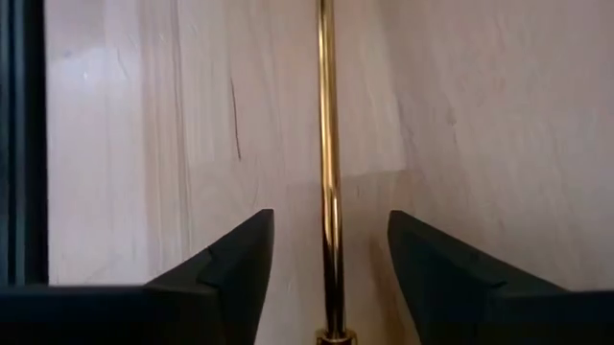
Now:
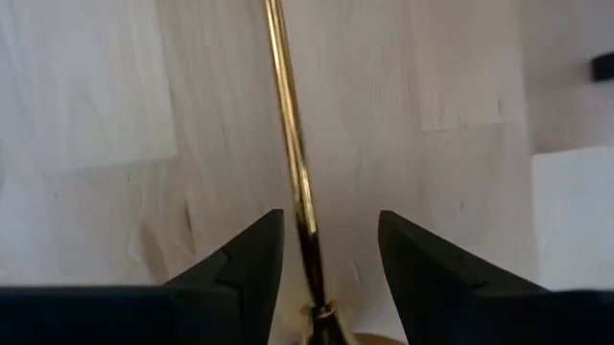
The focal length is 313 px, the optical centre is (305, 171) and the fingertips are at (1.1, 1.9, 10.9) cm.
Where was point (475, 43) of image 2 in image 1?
out of view
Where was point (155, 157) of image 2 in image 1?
[385, 170]
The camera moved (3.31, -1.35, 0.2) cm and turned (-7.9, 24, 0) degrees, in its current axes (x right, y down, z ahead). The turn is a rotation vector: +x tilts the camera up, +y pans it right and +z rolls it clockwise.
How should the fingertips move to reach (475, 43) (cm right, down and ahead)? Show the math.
Same point in image 1: out of view, so can't triangulate
Estimated depth ≈ 12.6 cm
Right of the camera = (x - centre x) · depth / focal length = (475 - 305) · 12.6 / 313 = 6.8 cm
Down from the camera = (y - centre y) · depth / focal length = (43 - 171) · 12.6 / 313 = -5.2 cm
Offset = (right, down, depth) - fingertips = (6.8, -5.2, 12.6) - (1.1, 1.9, 10.9) = (5.7, -7.1, 1.7) cm
Between the fingers? no
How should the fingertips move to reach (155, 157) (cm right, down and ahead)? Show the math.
Same point in image 1: (385, 170)
Lens distortion: small
With the camera's turn undone = (385, 170) rotated by (7.9, -24, 0) degrees = (252, 126)
Parallax in x = 252 - 155 = 97 px
Pixels from centre = 252 - 305 = -53 px
Depth = (focal length · move right - pixels from centre · move ahead) / parallax = (313 · 3.31 - (-53) · 0.2) / 97 = (1036.03 - (-10.6)) / 97 = 1046.63 / 97 = 10.8 cm
Right of the camera = (x - centre x) · depth / focal length = (155 - 305) · 10.8 / 313 = -5.2 cm
Down from the camera = (y - centre y) · depth / focal length = (157 - 171) · 10.8 / 313 = -0.5 cm
Offset = (right, down, depth) - fingertips = (-5.2, -0.5, 10.8) - (1.1, 1.9, 10.9) = (-6.3, -2.4, -0.1) cm
Between the fingers? no
